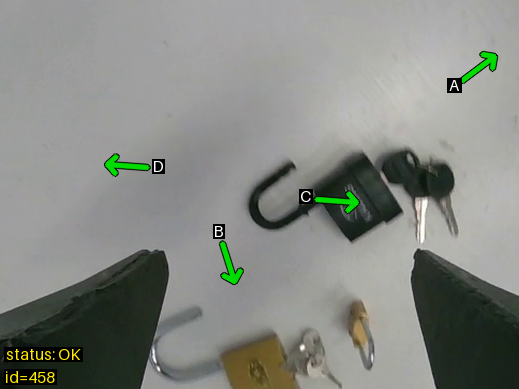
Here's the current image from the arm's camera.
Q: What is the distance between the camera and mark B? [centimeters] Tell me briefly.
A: About 35.2 centimetres.
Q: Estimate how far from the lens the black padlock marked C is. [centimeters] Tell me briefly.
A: Estimated at 30.9 centimetres.
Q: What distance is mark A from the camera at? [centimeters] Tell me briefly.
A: About 31.4 centimetres from the camera.
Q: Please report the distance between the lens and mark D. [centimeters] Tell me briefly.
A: 34.8 centimetres from the camera.
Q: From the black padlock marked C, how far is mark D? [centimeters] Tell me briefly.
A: Roughly 20.0 centimetres.
